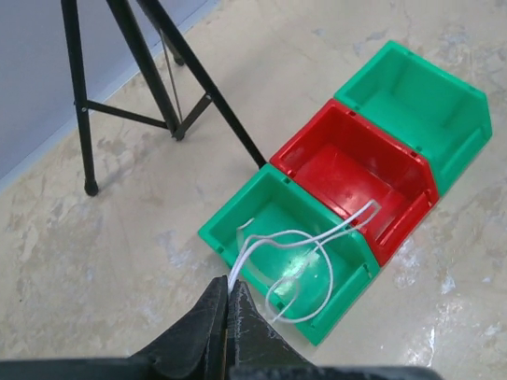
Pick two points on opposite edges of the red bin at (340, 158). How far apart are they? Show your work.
Actual span ≈ 18.1 cm
Opposite edges: (307, 123), (417, 225)
Apparent span = √((417 − 307)² + (225 − 123)²) = 150 px
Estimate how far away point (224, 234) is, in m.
0.451
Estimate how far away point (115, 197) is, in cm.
52.4
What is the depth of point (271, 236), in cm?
47.5
